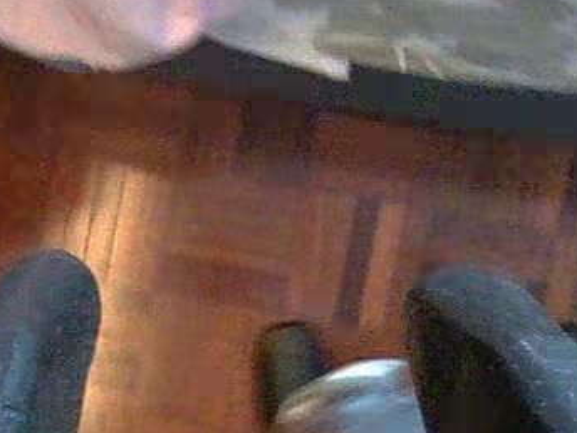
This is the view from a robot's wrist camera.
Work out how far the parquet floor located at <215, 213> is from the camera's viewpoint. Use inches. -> I'd estimate 26 inches.
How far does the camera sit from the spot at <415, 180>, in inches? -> Depth: 26 inches.
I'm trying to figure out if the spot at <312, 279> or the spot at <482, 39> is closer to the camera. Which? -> The spot at <482, 39> is the nearer one.
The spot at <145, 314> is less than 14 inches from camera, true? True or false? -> False
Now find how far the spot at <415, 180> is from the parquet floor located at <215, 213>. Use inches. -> Estimated: 8 inches.
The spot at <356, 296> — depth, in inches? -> Approximately 26 inches.
